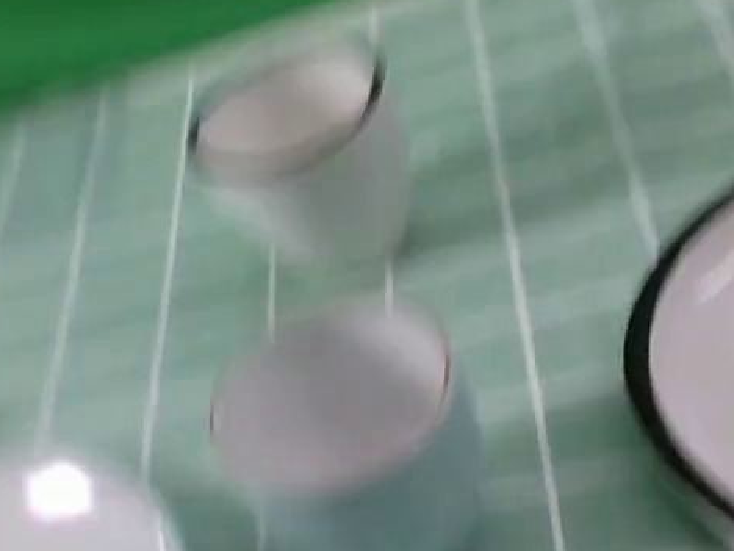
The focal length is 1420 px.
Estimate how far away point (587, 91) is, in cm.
55.3
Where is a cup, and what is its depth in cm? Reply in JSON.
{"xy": [341, 423], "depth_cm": 44.4}
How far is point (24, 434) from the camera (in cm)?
54.4
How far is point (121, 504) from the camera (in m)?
0.473
